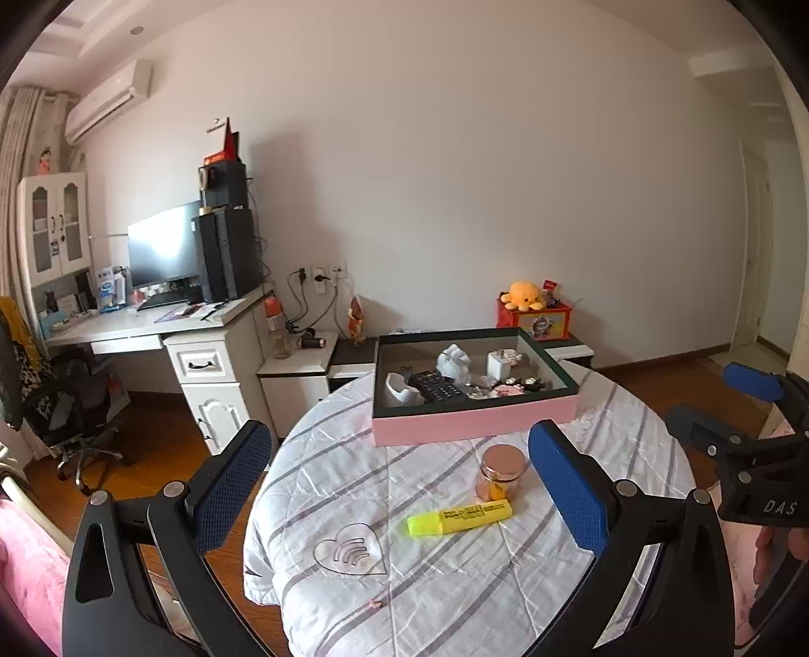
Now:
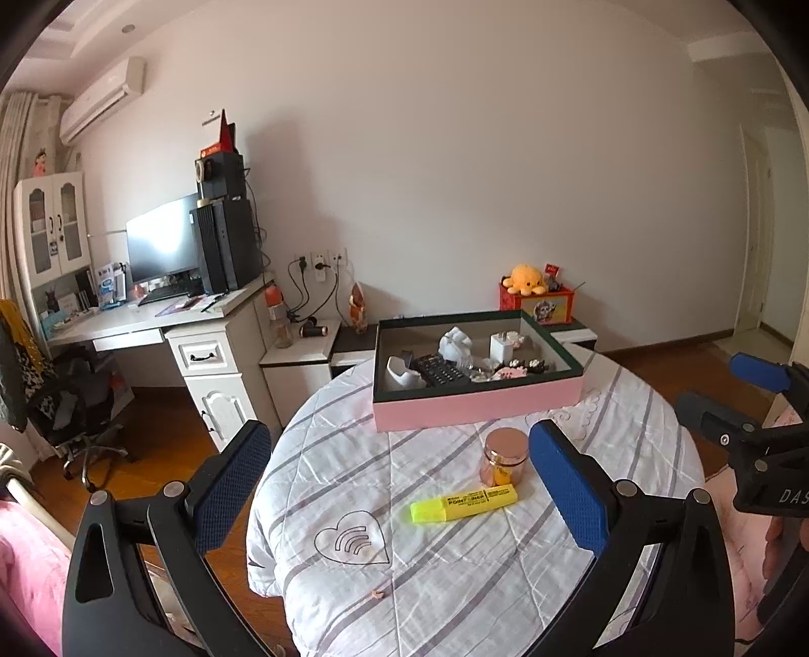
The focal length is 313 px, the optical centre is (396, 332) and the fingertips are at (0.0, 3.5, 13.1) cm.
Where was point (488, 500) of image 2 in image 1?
[484, 514]
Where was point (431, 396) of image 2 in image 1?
[429, 413]
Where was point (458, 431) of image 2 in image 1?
[455, 447]
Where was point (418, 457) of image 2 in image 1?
[416, 472]
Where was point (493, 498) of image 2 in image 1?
[489, 513]
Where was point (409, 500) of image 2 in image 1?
[407, 514]
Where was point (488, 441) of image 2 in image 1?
[484, 457]
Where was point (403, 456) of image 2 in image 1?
[401, 471]
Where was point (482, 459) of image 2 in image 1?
[478, 474]
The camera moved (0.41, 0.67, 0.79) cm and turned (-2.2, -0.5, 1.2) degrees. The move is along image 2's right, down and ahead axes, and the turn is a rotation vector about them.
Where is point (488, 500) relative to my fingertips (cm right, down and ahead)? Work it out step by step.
Match in image 1: (484, 514)
Lens distortion: too large to triangulate
Estimated depth ≈ 25.2 cm
Right of the camera ≈ 8.6 cm
Down from the camera ≈ 15.7 cm
Offset = (right, down, depth) - fingertips = (8.6, 15.7, 25.2) - (0.0, 3.5, 13.1) = (8.6, 12.2, 12.1) cm
Between the fingers? no
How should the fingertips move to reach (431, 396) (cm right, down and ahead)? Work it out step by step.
Match in image 1: (429, 413)
Lens distortion: small
Corrected for the turn = (429, 413) rotated by (2.2, 0.5, -1.2) degrees = (433, 400)
Shift in y = 400 - 396 = 4 px, too small to triangulate
Estimated depth ≈ 36.3 cm
Right of the camera ≈ 4.1 cm
Down from the camera ≈ 7.7 cm
Offset = (right, down, depth) - fingertips = (4.1, 7.7, 36.3) - (0.0, 3.5, 13.1) = (4.1, 4.2, 23.2) cm
Between the fingers? no
